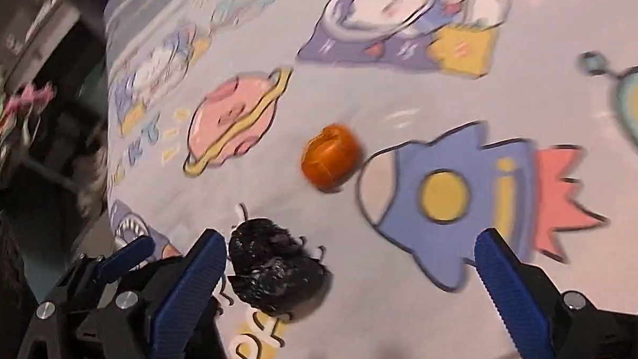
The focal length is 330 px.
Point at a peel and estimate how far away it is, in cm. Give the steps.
Pixel: (331, 156)
Opposite edges: (308, 180), (354, 134)
Size in pixels = √((354 − 308)² + (180 − 134)²) = 65 px
Physical size ≈ 5.9 cm
Distance = focal length × physical size ÷ size in pixels = 330 × 5.9 ÷ 65 = 30.0 cm
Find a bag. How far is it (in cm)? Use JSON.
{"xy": [273, 268], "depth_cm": 22.9}
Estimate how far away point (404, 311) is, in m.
0.220
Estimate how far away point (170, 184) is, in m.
0.383
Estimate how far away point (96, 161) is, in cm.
127.9
